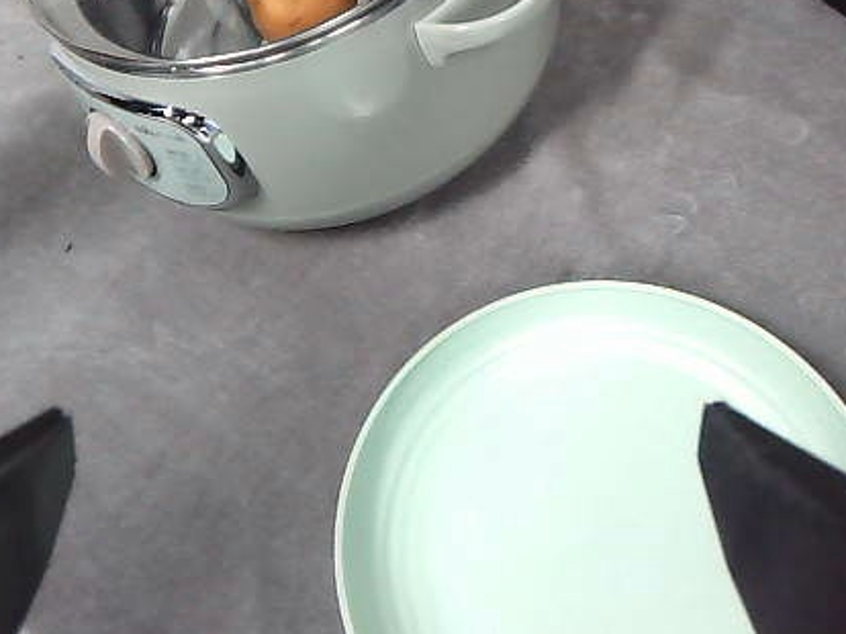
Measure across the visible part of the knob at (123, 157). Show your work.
Real span: about 3.5 cm
Opposite edges: (89, 123), (144, 178)
Span in pixels = sqrt((144 - 89)^2 + (178 - 123)^2) = 78 px
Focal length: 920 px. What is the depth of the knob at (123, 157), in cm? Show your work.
Depth = focal length * real span / span in pixels = 920 * 3.5 / 78 = 41.3 cm
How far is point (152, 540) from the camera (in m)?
0.41
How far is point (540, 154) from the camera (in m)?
0.47
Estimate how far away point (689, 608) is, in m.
0.33
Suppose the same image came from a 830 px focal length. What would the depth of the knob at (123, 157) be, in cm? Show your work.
Depth = focal length * real span / span in pixels = 830 * 3.5 / 78 = 37.2 cm
